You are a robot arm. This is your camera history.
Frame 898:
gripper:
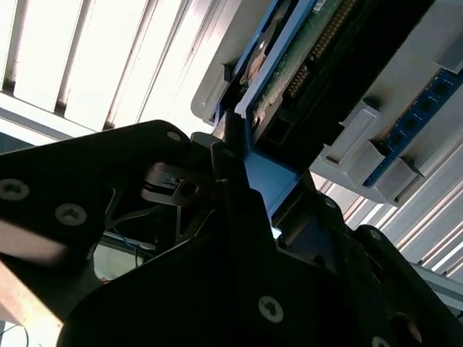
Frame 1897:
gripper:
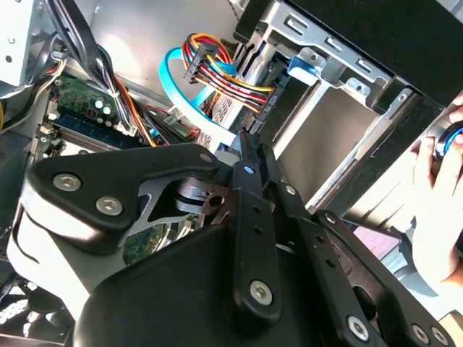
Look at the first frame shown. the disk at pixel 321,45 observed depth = 10.1 cm
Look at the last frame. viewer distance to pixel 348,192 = 19.4 cm
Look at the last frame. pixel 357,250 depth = 10.5 cm
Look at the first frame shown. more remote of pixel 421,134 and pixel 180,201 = pixel 421,134
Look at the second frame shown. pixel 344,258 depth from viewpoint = 10.6 cm
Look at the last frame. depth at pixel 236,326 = 6.1 cm
